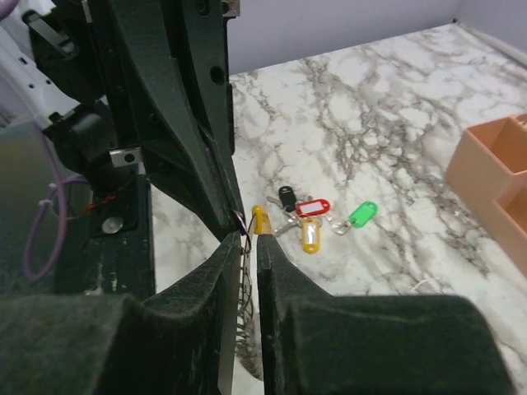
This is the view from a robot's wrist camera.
[request] Report the distance the yellow tag near (310, 224) lies ahead of the fingertips along the gripper's heading.
[reply] 16.4 cm
[request] Is the yellow tag near (310, 224) leftwards compared to the claw? Reply YES or NO.
[reply] NO
[request] Determine the left-right offset of the green tag near (366, 210) from the fingertips.
[reply] right: 14.6 cm
[request] tcp to the red-tagged key near (319, 206) along the approach axis, how far
[reply] 19.4 cm
